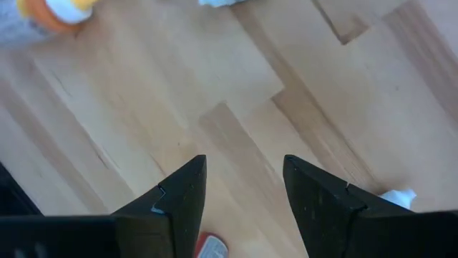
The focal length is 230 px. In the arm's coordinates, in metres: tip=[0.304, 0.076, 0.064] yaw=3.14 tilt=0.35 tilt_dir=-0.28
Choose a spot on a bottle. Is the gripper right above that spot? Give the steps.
Bottle: pixel (33, 18)
Where the gripper would land: (274, 128)
Error right in the image ≈ -0.175 m
Error up in the image ≈ 0.080 m
Image right, in the arm's axes = (cos(yaw), sin(yaw)) = (cos(3.14), sin(3.14)) = (-1.000, 0.002)
Image up, in the arm's axes = (-sin(yaw), cos(yaw)) = (-0.002, -1.000)
Move = error right · image right + error up · image up = -0.175 · (-1.000, 0.002) + 0.080 · (-0.002, -1.000) = (0.175, -0.080) m
New position = tip + move = (0.304, 0.076) + (0.175, -0.080) = (0.479, -0.004) m
Distance to move = √(0.175² + (-0.080)²) = 0.192 m
Lined up (within 0.02 m)? 0.192 ≥ 0.02, so no
